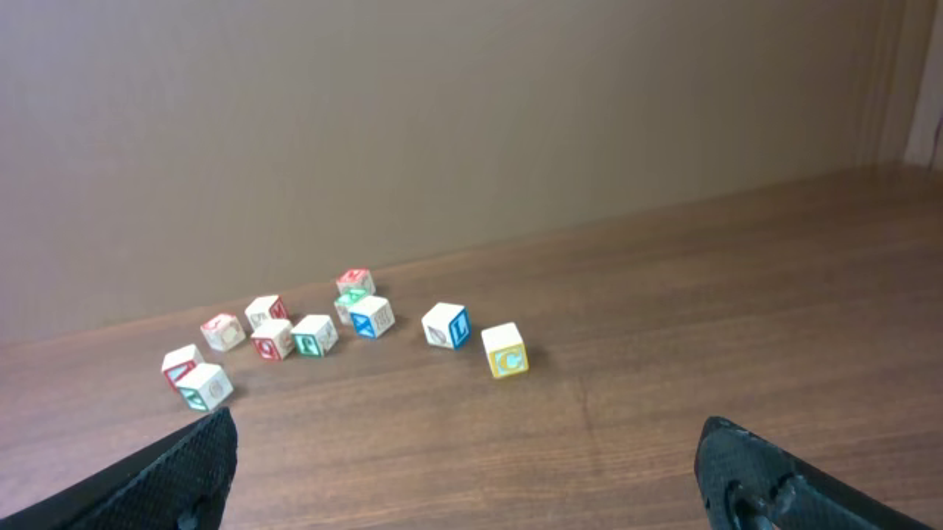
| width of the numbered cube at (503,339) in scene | 3.1 centimetres |
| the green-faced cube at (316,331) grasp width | 4.1 centimetres |
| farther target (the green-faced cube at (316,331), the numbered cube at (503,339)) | the green-faced cube |
